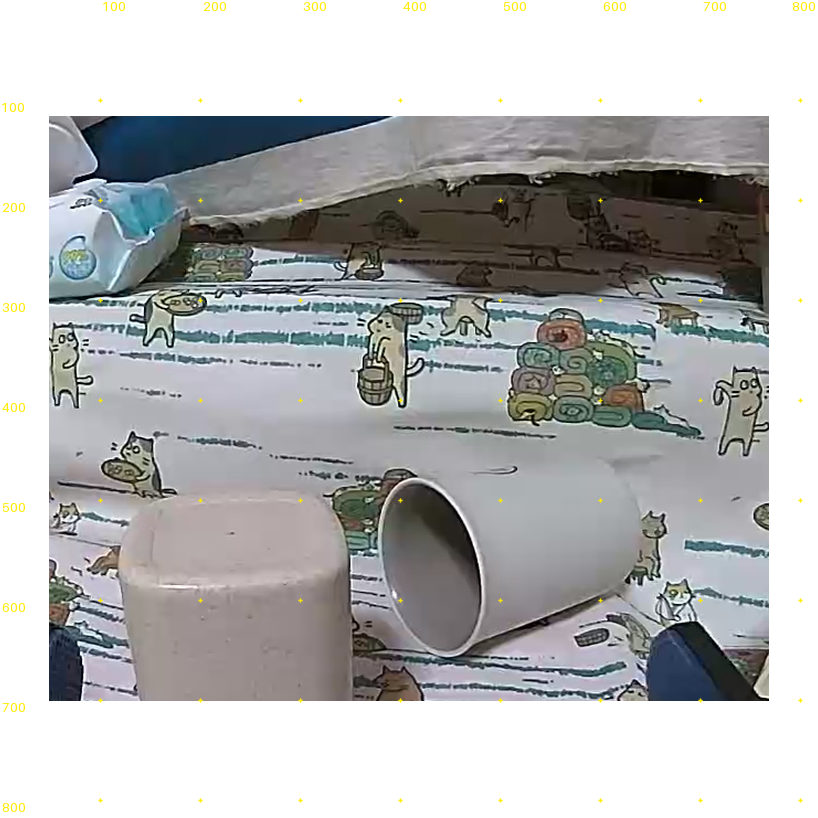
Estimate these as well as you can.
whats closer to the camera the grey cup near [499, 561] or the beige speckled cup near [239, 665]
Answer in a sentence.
The beige speckled cup is closer to the camera.
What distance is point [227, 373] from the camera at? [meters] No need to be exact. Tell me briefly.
About 0.37 m.
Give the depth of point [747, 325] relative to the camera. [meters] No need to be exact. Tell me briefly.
Roughly 0.34 m.
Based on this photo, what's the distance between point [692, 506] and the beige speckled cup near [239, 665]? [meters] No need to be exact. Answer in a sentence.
It comes to 0.29 m.
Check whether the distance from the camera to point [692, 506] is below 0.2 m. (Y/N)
N
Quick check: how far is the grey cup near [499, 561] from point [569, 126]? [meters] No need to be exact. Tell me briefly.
Estimated: 0.20 m.
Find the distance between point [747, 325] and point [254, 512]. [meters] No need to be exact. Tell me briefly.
approx 0.29 m
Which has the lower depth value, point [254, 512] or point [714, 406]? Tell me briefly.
Point [254, 512], it seems.
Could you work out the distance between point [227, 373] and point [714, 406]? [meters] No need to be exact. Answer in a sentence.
They're about 0.27 m apart.
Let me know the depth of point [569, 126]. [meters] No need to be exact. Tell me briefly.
0.30 m or so.
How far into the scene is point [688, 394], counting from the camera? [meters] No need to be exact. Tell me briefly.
Approximately 0.35 m.
